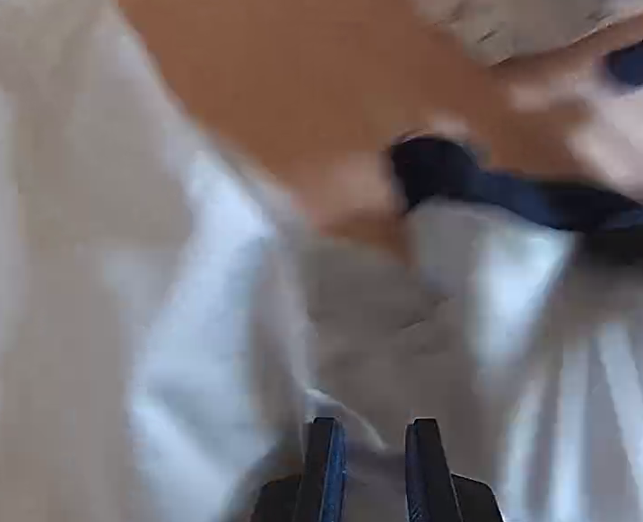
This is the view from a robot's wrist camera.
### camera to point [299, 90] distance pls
20.6 centimeters

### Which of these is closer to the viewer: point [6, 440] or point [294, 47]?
Point [6, 440]

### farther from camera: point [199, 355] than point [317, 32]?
No

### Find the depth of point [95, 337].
15.0 centimeters

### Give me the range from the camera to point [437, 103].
20.8 centimeters

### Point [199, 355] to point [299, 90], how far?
10.9 centimeters

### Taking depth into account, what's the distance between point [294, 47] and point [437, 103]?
6.3 centimeters

